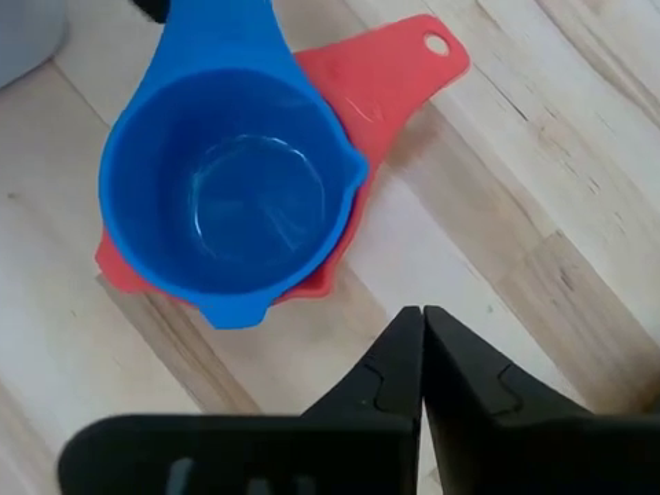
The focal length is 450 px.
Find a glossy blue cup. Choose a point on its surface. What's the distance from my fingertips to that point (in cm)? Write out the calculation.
Where the fingertips would meet: at (425, 327), depth ≈ 10.9 cm
Glossy blue cup: at (233, 167), depth ≈ 18.4 cm
Forward = object depth - fingertip depth = 18.4 - 10.9 = 7.5 cm
Right of the fingertips ≈ -7.1 cm
Down from the fingertips ≈ -5.3 cm
Straight-line distance = √(forward² + right² + down²) = √(7.5² + (-7.1)² + (-5.3)²) = 11.6 cm
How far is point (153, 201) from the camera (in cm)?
16.0
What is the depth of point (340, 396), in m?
0.064
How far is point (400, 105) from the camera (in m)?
0.155
